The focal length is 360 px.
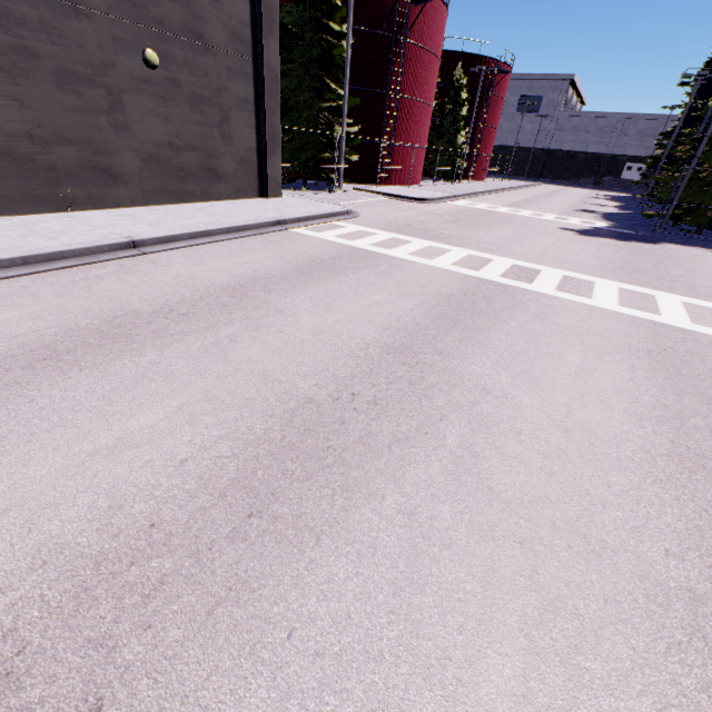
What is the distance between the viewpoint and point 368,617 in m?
2.38

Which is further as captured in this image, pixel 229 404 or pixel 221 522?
pixel 229 404

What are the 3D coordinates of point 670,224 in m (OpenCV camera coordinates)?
(20.33, -8.53, 23.03)

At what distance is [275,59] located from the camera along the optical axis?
46.8 ft

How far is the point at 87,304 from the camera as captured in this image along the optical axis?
6.05m

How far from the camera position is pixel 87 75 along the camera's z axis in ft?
32.4

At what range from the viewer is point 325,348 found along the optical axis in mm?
5449

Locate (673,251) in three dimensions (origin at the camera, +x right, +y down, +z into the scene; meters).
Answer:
(13.53, -4.43, 15.16)

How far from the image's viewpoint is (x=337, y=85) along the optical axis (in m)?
23.0

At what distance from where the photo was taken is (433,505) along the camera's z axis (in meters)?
3.19

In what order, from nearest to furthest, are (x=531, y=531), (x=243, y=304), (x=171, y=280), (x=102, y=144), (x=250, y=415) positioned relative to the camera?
(x=531, y=531), (x=250, y=415), (x=243, y=304), (x=171, y=280), (x=102, y=144)

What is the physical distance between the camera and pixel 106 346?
16.3 feet

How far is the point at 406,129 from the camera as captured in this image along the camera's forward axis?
28141 millimetres

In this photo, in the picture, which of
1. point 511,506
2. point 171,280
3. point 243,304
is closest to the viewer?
point 511,506

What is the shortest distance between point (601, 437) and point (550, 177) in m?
82.5

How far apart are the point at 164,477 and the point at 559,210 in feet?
97.0

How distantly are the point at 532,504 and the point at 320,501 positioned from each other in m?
1.95

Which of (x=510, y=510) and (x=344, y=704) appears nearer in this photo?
(x=344, y=704)

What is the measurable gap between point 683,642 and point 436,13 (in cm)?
3572

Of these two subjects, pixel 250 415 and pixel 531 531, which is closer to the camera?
pixel 531 531

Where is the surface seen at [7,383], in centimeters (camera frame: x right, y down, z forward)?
(-403, 32, 412)

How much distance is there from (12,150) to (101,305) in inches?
278

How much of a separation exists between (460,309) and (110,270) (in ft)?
24.1
